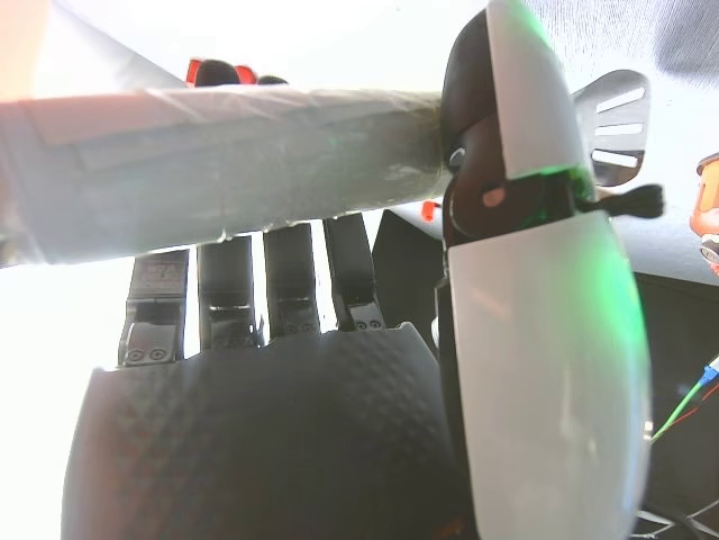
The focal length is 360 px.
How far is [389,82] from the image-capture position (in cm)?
22.3

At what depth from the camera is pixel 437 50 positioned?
0.182 meters

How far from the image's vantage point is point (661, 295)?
2.202 feet

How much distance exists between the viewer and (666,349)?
0.655m
